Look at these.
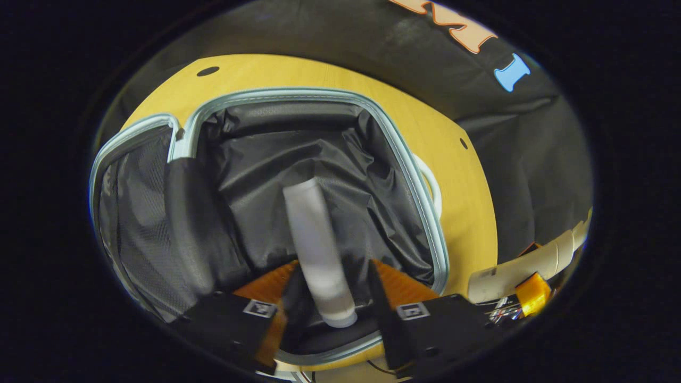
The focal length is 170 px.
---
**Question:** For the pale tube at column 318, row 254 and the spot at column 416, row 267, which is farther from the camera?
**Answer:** spot at column 416, row 267

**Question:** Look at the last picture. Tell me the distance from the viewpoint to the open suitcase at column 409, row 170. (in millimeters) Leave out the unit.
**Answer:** 184

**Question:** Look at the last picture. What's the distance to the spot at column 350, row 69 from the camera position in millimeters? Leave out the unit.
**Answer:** 356

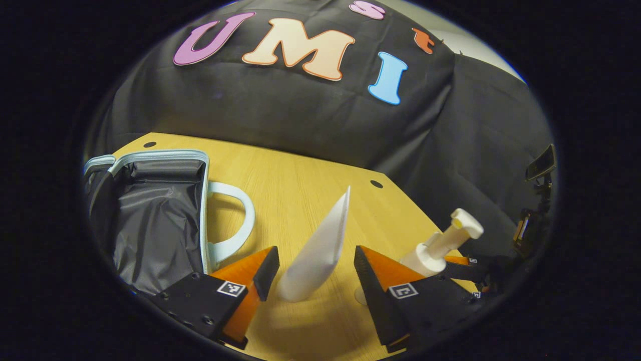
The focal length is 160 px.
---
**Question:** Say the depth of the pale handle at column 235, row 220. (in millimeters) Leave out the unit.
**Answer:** 231

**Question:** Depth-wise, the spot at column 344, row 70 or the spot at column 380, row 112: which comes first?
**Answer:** spot at column 344, row 70

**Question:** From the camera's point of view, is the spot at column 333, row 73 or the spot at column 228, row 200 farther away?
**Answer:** spot at column 333, row 73

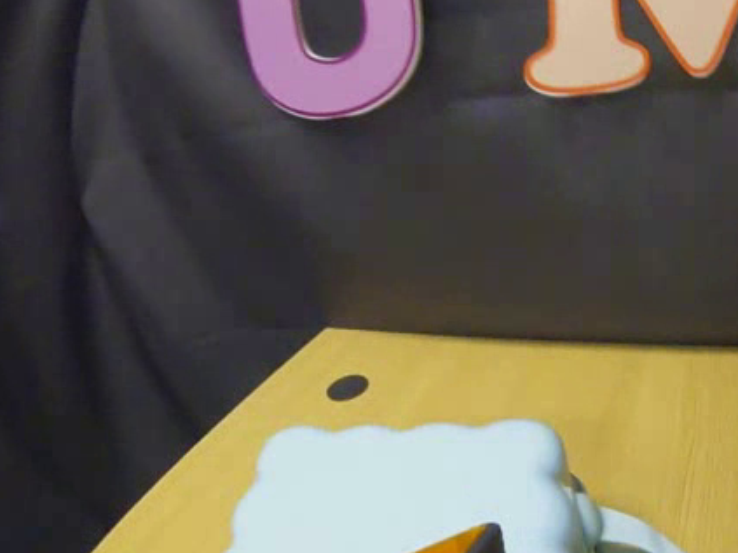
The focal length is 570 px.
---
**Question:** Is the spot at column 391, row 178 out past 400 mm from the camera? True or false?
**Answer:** true

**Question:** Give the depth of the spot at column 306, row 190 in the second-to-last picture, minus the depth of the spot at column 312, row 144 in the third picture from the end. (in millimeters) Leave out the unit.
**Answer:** 190

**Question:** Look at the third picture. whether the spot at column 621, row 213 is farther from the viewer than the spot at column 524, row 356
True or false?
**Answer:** false

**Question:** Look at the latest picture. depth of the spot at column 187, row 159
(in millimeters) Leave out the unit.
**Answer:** 831

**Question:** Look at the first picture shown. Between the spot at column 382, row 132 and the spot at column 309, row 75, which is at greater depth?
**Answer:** spot at column 309, row 75

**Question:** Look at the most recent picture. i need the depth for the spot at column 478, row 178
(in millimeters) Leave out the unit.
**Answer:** 585

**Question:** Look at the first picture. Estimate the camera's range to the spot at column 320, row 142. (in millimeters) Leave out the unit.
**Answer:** 210

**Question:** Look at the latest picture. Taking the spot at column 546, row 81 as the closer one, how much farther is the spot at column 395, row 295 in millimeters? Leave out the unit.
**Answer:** 266

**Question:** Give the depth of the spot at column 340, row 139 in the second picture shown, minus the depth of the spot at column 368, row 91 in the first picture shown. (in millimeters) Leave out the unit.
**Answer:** 242

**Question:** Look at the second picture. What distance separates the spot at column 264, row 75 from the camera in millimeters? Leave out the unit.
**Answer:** 378

